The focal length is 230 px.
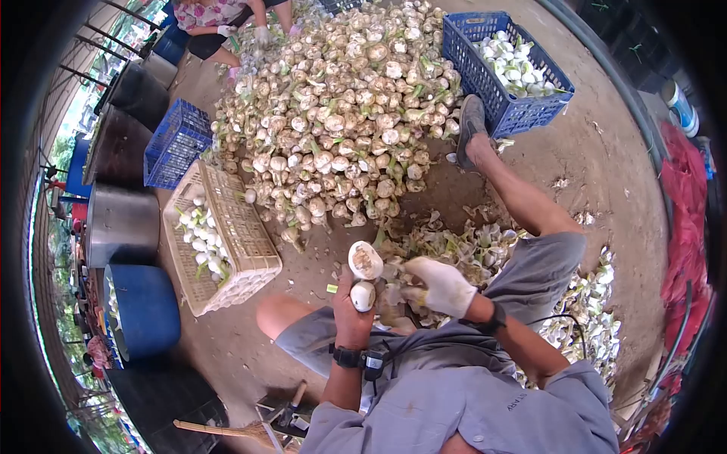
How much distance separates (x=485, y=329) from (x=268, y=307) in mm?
449

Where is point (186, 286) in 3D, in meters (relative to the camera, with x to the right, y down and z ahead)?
(-0.702, 0.207, 0.681)

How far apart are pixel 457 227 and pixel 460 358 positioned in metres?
0.45

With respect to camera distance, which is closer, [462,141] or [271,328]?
[271,328]

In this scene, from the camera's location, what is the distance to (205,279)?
2.641 feet

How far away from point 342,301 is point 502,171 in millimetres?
528

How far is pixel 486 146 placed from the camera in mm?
609

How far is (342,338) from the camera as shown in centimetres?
38.3

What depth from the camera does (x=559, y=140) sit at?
64.7 centimetres

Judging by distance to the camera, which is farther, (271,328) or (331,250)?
(331,250)

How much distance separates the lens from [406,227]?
0.76m

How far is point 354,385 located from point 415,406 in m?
0.16

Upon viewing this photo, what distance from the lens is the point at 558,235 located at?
14.48 inches

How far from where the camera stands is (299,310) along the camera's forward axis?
500mm

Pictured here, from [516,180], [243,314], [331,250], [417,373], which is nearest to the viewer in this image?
[417,373]

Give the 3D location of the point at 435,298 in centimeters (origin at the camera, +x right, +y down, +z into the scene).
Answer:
(10.8, 10.5, 35.2)

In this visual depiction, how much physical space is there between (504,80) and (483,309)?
71.3cm

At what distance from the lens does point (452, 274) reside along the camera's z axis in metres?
0.36

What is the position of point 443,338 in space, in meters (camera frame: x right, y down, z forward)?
(0.165, 0.234, 0.459)

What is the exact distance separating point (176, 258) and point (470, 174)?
116.2cm

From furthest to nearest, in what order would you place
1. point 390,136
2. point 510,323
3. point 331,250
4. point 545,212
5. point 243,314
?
1. point 243,314
2. point 331,250
3. point 390,136
4. point 545,212
5. point 510,323

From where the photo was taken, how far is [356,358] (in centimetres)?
37.4

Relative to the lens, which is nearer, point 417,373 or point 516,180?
point 417,373
